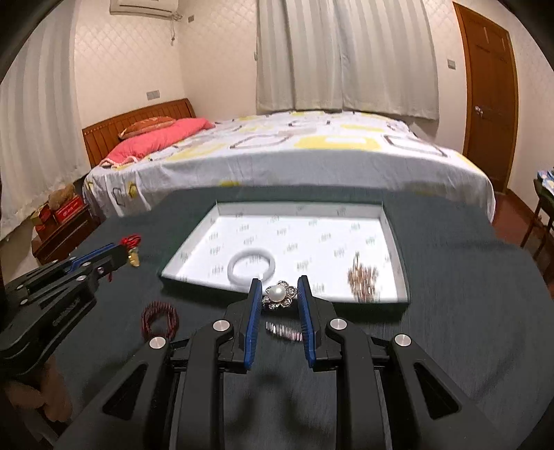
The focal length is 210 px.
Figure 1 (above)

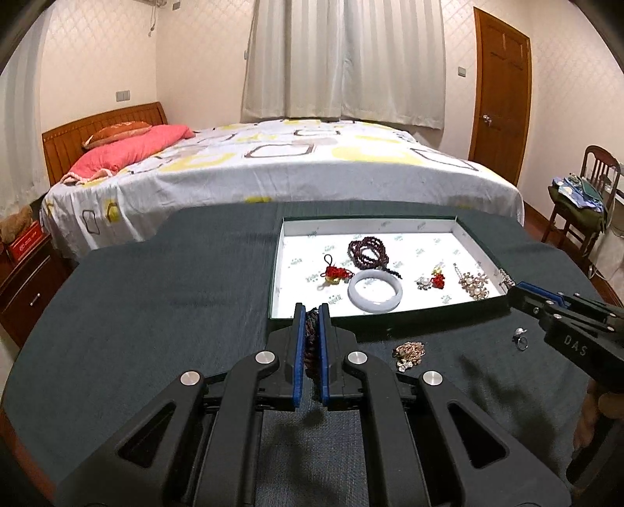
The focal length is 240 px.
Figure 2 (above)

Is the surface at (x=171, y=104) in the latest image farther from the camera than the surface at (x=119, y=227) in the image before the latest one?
Yep.
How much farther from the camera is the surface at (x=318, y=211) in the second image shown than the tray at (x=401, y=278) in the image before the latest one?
12 inches.
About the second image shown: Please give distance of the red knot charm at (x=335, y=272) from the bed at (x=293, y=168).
14 inches.
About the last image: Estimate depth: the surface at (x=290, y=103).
63 inches.
